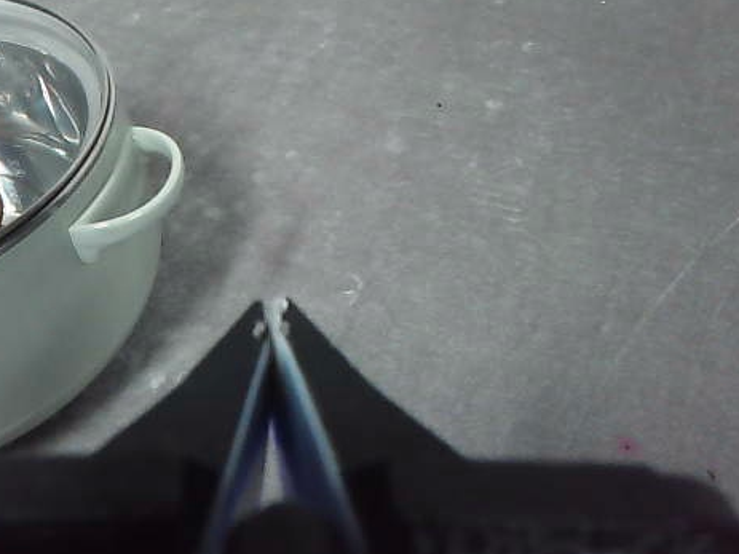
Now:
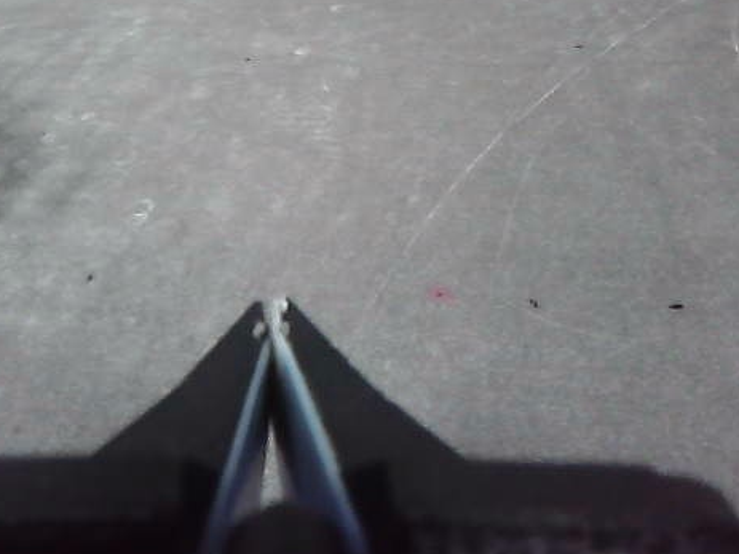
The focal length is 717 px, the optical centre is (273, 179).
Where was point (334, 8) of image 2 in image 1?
[525, 47]
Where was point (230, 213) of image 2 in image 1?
[434, 308]
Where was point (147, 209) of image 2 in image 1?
[357, 288]
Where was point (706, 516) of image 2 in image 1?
on the gripper
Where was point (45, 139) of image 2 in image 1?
[256, 179]
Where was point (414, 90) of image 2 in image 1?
[607, 182]
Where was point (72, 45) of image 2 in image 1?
[266, 52]
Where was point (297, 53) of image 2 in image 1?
[489, 106]
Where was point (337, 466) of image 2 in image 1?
on the gripper
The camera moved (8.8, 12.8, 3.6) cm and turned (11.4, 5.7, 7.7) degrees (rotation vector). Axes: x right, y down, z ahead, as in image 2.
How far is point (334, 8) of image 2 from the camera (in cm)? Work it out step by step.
Same point in image 1: (525, 47)
Lens distortion: small
Without the rotation = (525, 47) rotated by (-11.4, -5.7, -7.7) degrees = (434, 166)
Disparity in y = 166 - 8 = 158 px
Pixels from centre = 166 - 179 = -13 px
Depth = (focal length * move down - pixels from centre * move ahead) / disparity = (717 * 12.8 - (-13) * 3.6) / 158 = (9177.6 - (-46.8)) / 158 = 9224.4 / 158 = 58.4 cm
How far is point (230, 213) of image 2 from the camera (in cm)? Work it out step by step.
Same point in image 1: (434, 308)
Lens distortion: small
Without the rotation = (434, 308) rotated by (-11.4, -5.7, -7.7) degrees = (393, 439)
Disparity in y = 439 - 213 = 226 px
Pixels from centre = 439 - 179 = 260 px
Depth = (focal length * move down - pixels from centre * move ahead) / disparity = (717 * 12.8 - 260 * 3.6) / 226 = (9177.6 - 936) / 226 = 8241.6 / 226 = 36.5 cm
